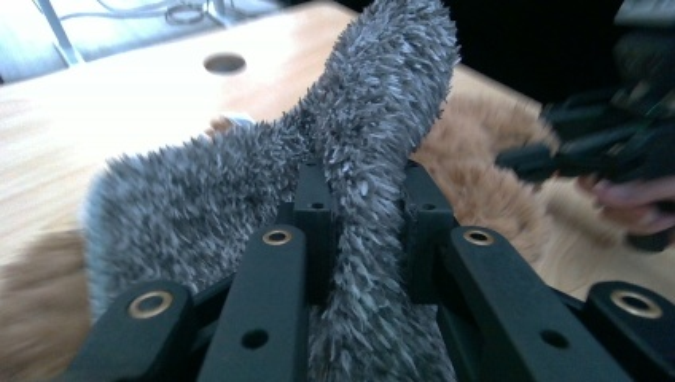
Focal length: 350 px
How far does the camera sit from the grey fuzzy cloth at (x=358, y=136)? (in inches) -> 3.9 inches.
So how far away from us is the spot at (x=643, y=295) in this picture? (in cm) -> 6.0 centimetres.
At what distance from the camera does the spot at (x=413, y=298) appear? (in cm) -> 8.6 centimetres.
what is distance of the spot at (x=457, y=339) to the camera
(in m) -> 0.068 metres.
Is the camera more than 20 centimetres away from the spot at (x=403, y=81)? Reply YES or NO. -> NO.
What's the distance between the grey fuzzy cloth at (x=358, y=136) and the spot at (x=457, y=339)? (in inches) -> 2.2 inches.
